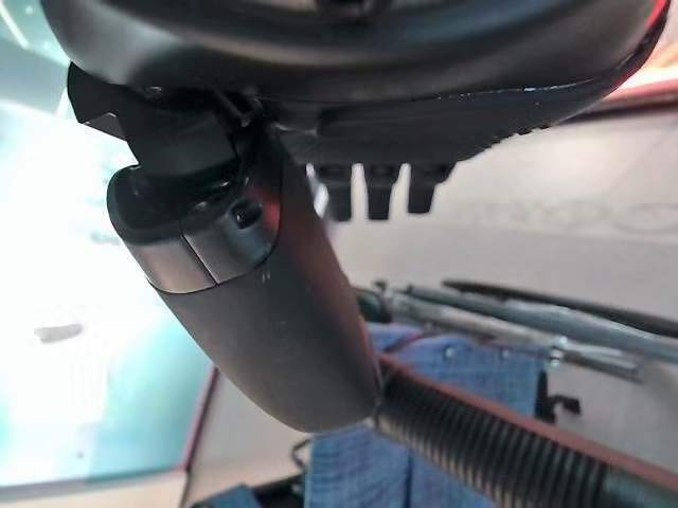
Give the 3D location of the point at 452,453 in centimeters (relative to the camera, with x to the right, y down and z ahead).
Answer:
(4.5, 7.5, 12.7)

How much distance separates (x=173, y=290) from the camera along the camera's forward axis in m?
0.071

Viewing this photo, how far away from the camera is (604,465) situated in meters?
0.109

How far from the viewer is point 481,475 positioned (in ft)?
0.394

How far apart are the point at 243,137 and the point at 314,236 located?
0.028 metres

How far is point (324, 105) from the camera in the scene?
0.201 ft

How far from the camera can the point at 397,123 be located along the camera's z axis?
6.5 centimetres

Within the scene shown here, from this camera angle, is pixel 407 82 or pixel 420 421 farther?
pixel 420 421

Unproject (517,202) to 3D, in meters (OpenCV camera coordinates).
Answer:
(0.516, -0.180, 0.928)

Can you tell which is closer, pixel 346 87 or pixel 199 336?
pixel 346 87

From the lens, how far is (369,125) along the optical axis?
0.216 ft

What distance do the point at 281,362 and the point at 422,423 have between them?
0.079 m

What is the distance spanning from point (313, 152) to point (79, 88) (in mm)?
46

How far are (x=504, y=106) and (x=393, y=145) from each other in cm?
2.3

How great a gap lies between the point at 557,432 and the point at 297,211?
129mm

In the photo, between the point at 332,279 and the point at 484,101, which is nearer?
the point at 484,101

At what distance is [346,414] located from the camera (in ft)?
0.358

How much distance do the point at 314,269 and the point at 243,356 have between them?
1.18 inches

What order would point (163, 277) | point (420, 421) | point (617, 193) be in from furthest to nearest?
point (617, 193) > point (420, 421) > point (163, 277)

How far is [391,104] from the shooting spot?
0.060 m

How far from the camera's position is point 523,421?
12.6 cm

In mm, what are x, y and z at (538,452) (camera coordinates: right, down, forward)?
(73, 69, 117)

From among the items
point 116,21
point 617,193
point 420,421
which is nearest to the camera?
point 116,21
